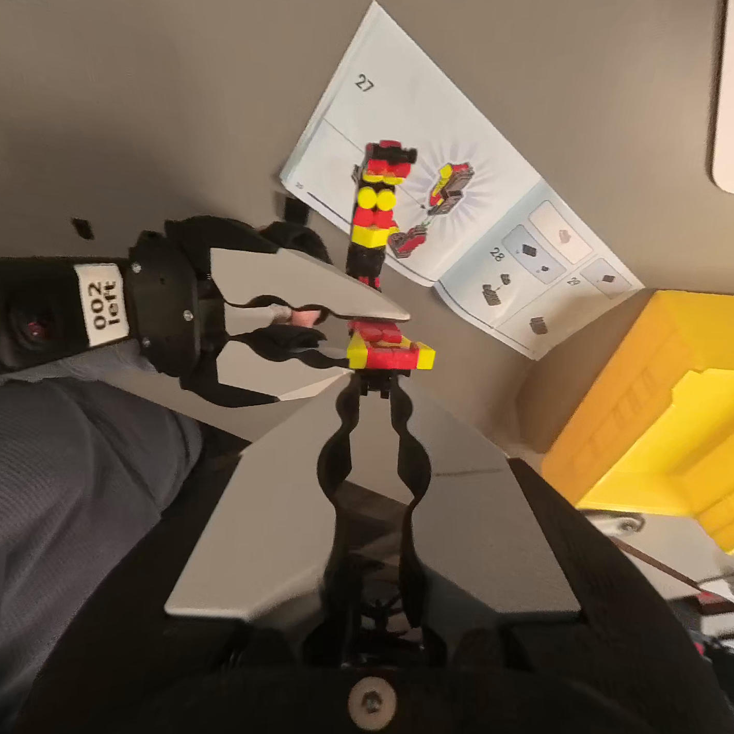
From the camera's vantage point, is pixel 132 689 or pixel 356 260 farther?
pixel 356 260

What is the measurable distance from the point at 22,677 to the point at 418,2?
503 mm

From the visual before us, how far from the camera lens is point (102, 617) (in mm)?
60

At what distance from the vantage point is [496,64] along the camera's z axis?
242 mm

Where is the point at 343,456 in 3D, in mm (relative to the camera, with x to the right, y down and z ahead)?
(-6, 23, 104)

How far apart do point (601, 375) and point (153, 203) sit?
1.321 ft

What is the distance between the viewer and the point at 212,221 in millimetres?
206

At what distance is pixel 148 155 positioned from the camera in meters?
0.283

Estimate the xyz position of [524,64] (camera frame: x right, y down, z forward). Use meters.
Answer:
(0.085, -0.159, 0.242)

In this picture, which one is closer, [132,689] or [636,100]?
[132,689]

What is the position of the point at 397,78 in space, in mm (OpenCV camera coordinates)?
(18, -154, 246)

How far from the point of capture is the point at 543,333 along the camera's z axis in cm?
36.8

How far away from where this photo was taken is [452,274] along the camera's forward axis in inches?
13.00

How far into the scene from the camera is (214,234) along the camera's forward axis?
20.6 cm

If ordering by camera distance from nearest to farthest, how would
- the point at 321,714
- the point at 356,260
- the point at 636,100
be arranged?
1. the point at 321,714
2. the point at 356,260
3. the point at 636,100

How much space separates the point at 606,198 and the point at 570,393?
8.12 inches

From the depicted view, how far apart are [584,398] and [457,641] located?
0.418 m

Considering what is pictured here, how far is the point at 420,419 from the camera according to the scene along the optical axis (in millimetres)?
108

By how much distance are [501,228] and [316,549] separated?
11.14 inches

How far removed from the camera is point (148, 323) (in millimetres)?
237

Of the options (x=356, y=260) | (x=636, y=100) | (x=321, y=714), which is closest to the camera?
(x=321, y=714)

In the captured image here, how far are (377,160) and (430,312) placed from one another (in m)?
0.213
